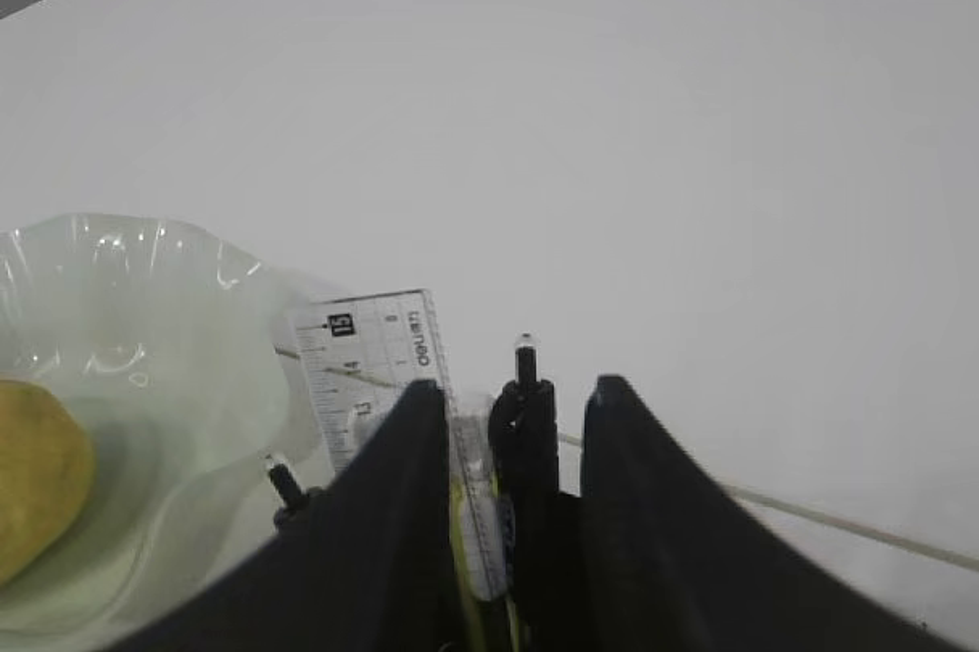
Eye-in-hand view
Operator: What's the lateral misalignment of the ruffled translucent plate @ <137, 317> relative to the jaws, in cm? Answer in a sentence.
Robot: The horizontal offset in the image from the tool tip to the ruffled translucent plate @ <137, 317> is 16.4 cm to the left.
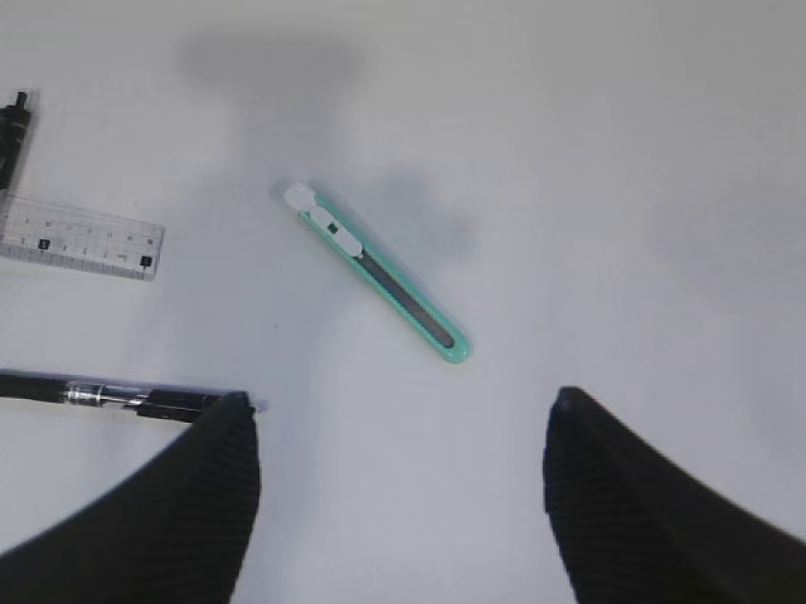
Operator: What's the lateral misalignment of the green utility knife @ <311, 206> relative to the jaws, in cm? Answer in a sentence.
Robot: The horizontal offset in the image from the tool tip to the green utility knife @ <311, 206> is 4.2 cm to the left.
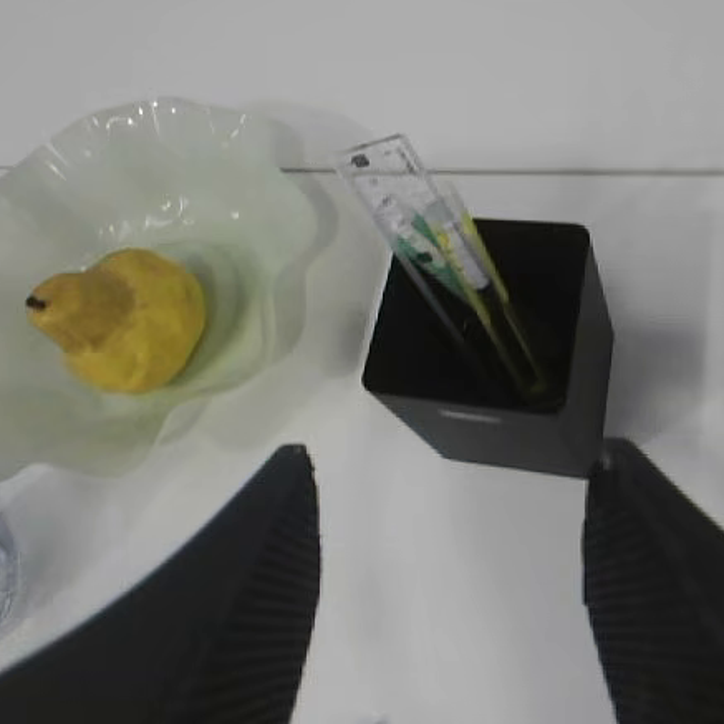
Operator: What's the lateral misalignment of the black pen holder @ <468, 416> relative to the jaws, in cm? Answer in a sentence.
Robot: The horizontal offset in the image from the tool tip to the black pen holder @ <468, 416> is 1.1 cm to the right.
